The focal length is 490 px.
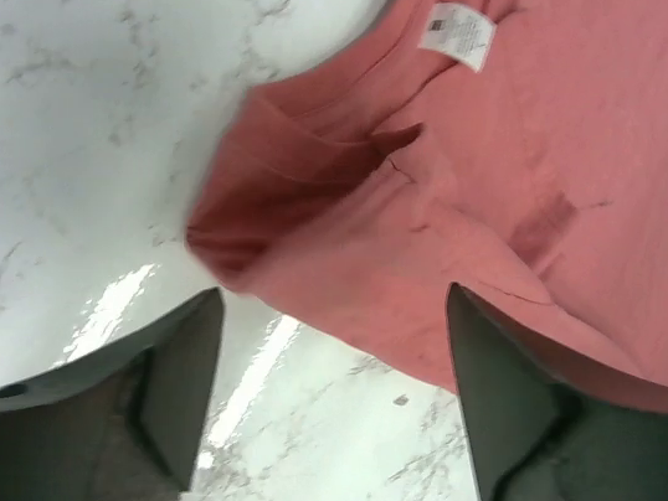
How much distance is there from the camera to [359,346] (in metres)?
0.242

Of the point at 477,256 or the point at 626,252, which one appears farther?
the point at 626,252

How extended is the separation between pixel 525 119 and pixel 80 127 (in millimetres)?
239

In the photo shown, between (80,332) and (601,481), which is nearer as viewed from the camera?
(601,481)

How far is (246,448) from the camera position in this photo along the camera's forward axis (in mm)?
230

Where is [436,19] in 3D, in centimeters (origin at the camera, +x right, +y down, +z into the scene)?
(4.8, -10.8, 22.3)

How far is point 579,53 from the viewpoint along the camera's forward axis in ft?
0.986

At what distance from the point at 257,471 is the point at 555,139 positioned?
0.264 m

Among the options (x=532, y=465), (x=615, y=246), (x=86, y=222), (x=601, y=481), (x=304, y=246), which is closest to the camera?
(x=601, y=481)

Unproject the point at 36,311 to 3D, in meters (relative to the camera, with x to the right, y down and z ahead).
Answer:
(-0.100, 0.021, 0.163)

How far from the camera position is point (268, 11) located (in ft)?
0.595

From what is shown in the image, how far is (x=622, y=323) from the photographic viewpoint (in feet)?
1.456

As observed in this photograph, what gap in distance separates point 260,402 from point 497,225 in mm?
174

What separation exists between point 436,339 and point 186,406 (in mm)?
175

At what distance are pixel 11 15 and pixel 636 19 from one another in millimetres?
371

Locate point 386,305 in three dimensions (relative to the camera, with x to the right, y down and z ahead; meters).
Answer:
(0.025, 0.026, 0.227)

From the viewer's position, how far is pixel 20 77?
0.472ft

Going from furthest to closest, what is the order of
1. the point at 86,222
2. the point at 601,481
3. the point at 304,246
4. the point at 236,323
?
the point at 236,323 → the point at 304,246 → the point at 86,222 → the point at 601,481

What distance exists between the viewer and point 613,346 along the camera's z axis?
41.9 cm

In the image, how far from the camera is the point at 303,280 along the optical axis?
19.6cm

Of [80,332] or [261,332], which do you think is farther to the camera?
[261,332]

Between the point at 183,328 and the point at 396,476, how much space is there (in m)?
0.241

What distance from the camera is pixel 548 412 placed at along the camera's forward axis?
0.256 ft
